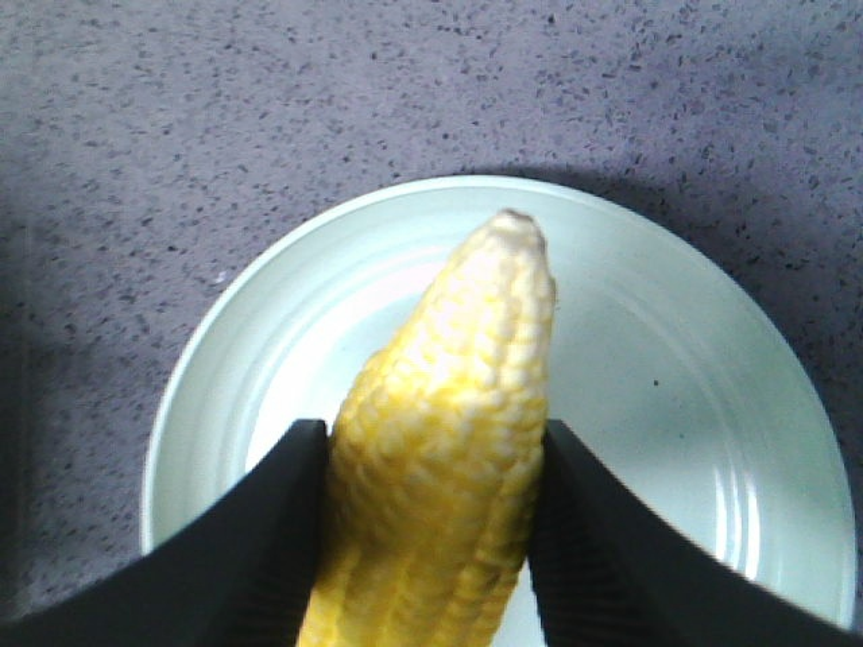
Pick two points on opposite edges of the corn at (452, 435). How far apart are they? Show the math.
Physical size ≈ 3.4 cm
Edge pixels: (337, 417), (541, 450)
Size in the image = √((541 - 337)² + (450 - 417)²) = 207 px
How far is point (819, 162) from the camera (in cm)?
19.9
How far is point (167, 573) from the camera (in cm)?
7.0
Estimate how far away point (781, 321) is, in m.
0.198
